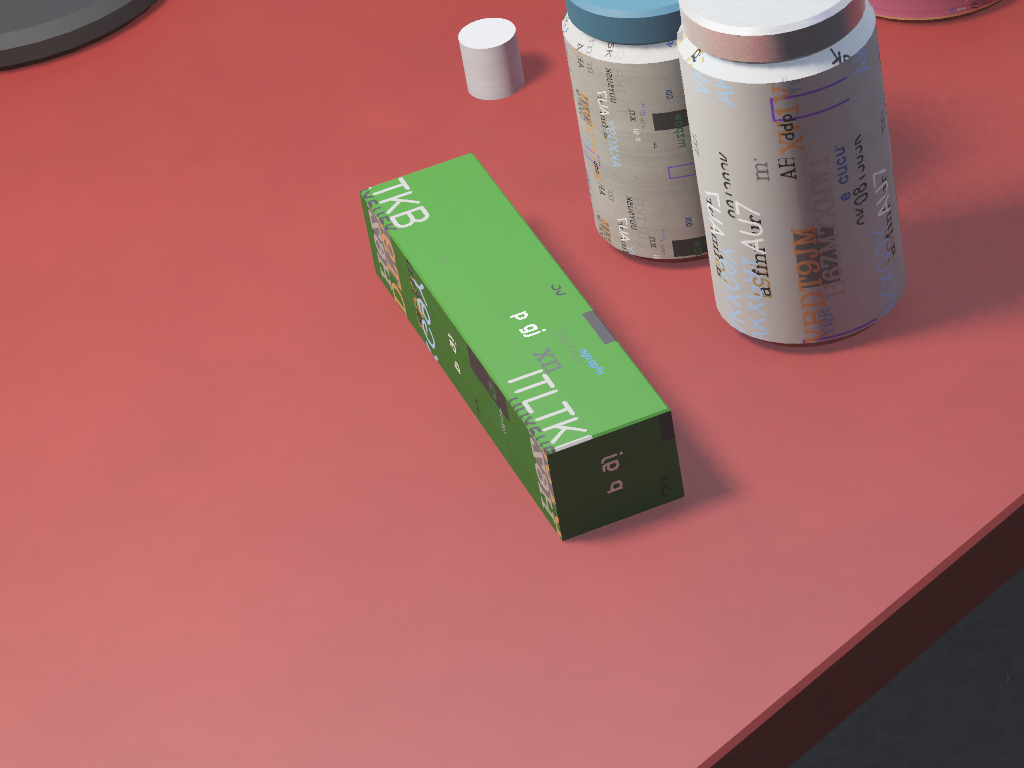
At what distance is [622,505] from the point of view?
58.26 inches

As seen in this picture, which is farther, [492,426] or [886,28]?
[886,28]

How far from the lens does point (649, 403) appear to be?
1470 mm

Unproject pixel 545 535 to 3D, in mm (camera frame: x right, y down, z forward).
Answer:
(12, 53, 1483)

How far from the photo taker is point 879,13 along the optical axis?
5.643 ft

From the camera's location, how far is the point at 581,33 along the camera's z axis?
1.564m

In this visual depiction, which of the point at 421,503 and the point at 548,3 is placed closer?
the point at 421,503

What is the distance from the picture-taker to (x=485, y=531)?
4.889 feet

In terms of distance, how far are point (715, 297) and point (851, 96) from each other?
4.43 inches

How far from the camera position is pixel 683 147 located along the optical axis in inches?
61.79

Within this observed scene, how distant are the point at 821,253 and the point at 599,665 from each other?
19.1cm

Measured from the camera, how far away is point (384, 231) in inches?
62.56

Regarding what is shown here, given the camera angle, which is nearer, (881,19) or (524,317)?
(524,317)

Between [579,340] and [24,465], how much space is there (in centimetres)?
21.8

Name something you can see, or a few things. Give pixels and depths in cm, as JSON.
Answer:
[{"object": "box", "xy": [523, 347], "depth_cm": 150.8}]

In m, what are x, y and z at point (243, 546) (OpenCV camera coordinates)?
(-0.096, 0.058, 1.505)

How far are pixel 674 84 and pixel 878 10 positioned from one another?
7.62 inches

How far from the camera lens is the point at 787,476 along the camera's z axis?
1.490 metres
